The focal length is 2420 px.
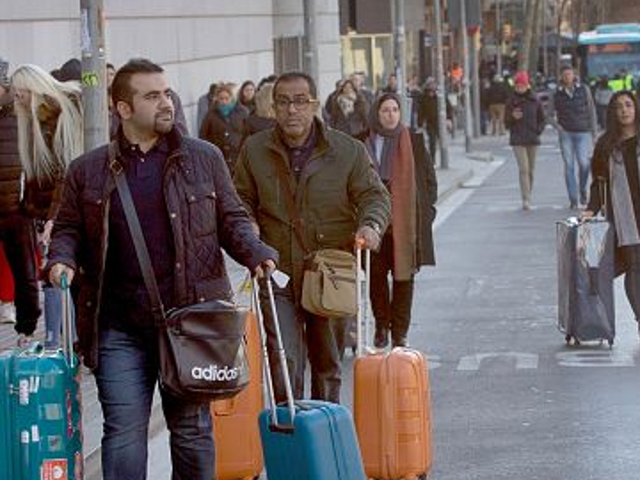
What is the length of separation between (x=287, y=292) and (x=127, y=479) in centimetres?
199

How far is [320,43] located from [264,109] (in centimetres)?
3178

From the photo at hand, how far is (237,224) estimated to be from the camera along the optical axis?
27.6 feet

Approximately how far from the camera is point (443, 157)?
143ft

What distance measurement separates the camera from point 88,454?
1044 cm

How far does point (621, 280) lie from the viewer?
19.7 meters

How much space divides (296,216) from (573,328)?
508cm

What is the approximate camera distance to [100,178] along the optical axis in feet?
27.0

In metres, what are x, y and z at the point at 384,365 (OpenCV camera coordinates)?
(0.26, 0.50, 9.63)

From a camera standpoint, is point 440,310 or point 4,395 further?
point 440,310

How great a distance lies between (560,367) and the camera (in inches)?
550

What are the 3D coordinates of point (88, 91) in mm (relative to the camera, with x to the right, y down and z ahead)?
(-1412, -903, 14734)

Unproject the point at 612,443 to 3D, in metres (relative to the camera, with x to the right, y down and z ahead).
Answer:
(1.32, 0.92, 10.94)

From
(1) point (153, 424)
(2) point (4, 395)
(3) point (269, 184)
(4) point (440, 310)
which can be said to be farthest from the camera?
(4) point (440, 310)

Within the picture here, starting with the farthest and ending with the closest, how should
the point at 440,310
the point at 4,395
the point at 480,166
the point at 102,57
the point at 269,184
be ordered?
the point at 480,166
the point at 440,310
the point at 102,57
the point at 269,184
the point at 4,395

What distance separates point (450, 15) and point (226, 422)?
40865 millimetres

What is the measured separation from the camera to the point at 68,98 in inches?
550

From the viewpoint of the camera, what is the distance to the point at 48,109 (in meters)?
13.8

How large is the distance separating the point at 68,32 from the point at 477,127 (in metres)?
39.9

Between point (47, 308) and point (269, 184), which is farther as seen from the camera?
point (47, 308)

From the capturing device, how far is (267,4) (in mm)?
44810

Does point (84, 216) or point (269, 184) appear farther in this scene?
point (269, 184)

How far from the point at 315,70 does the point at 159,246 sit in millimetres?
23012
